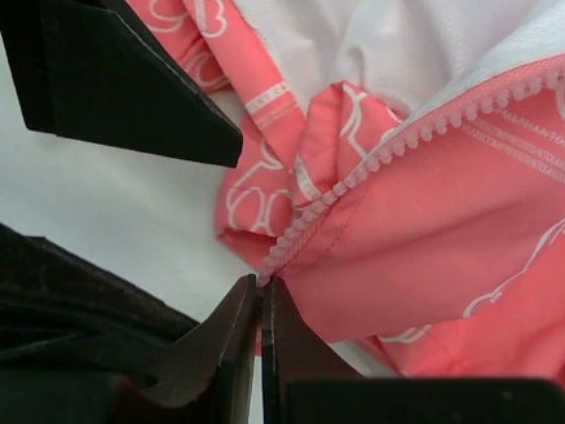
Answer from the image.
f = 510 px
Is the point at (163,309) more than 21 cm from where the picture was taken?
no
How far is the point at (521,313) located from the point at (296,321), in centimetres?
~14.7 cm
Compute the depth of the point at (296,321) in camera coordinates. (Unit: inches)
~4.1 in
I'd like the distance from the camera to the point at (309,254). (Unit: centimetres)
~15.6 cm
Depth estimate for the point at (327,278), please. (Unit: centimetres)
~16.9 cm
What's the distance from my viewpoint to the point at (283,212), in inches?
~9.6 in
